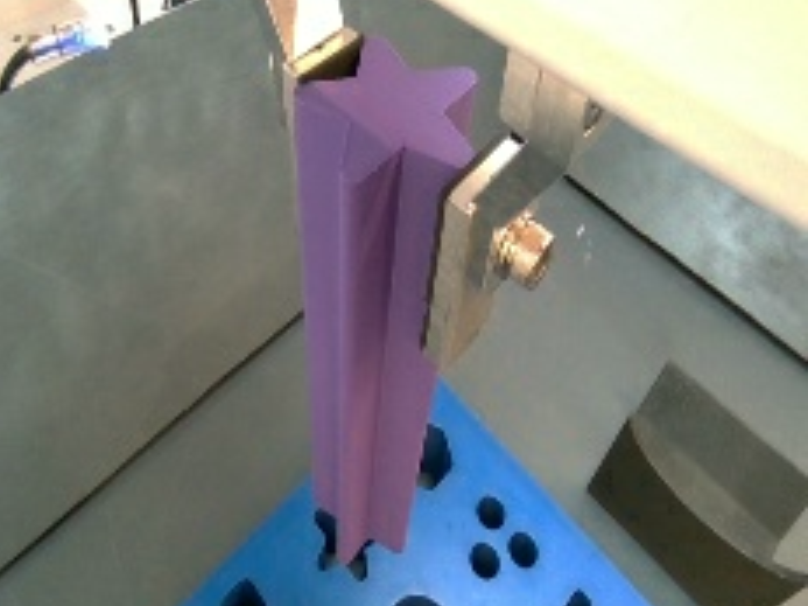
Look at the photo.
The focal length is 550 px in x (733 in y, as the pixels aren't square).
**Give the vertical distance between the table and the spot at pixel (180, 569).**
0.0 centimeters

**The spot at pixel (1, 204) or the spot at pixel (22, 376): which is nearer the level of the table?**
The spot at pixel (22, 376)

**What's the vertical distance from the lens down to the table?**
37.5 centimeters

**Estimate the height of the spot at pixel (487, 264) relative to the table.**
29.1 centimeters

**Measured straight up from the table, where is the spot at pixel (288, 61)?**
30.2 centimeters

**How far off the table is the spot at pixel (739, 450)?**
2.4 centimeters

